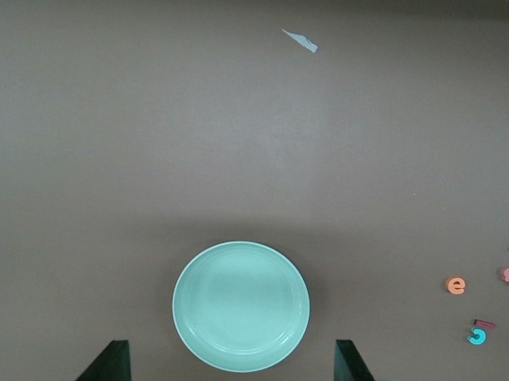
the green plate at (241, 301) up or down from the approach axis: down
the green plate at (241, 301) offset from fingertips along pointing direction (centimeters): 34.8
